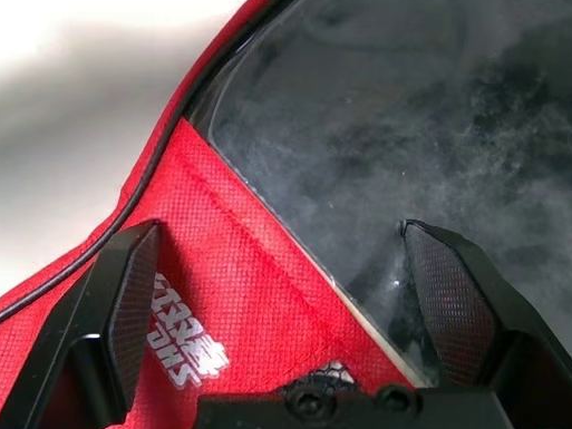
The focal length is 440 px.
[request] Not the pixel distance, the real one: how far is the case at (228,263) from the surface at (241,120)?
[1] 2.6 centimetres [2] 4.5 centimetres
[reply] [2]
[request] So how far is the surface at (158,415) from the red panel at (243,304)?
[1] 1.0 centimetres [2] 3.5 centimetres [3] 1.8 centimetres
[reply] [2]
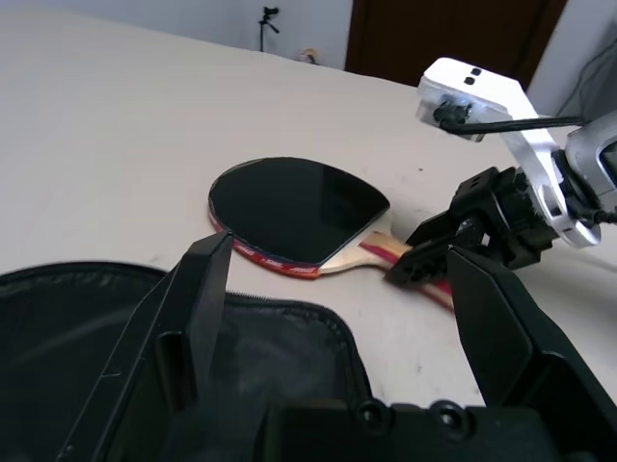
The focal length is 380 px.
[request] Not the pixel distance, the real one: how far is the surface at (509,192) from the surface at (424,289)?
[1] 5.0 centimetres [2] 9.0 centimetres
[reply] [2]
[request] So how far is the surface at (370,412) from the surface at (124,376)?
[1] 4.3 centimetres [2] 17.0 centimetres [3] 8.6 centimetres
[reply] [1]
